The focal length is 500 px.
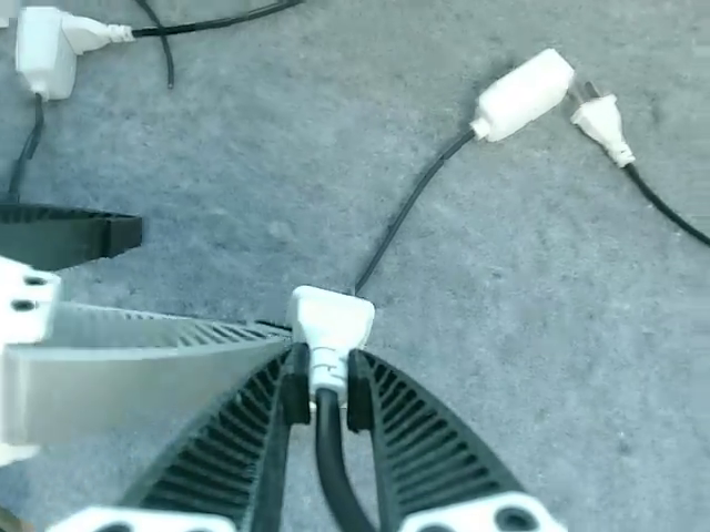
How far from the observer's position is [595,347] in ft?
0.826

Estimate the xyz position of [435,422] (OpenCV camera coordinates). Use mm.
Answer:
(17, 32, 100)

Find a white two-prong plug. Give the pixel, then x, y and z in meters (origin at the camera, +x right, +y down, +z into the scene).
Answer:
[332,327], at (-0.005, 0.019, 0.142)

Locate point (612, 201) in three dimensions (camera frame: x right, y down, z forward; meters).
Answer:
(0.143, -0.033, 0.276)

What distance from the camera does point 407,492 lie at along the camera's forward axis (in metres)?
0.084

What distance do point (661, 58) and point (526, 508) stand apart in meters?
0.323

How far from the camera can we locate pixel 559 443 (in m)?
0.238

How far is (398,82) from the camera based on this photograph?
1.023ft

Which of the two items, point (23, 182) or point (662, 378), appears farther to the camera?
point (23, 182)

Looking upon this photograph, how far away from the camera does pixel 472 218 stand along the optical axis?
278 millimetres

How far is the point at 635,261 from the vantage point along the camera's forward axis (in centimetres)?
26.5

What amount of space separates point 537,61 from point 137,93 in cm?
24.4

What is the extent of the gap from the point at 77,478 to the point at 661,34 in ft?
1.361

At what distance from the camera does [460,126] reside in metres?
0.298

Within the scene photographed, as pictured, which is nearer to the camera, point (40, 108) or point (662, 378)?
point (662, 378)

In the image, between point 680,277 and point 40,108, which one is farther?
point 40,108

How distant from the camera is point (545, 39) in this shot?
12.44 inches
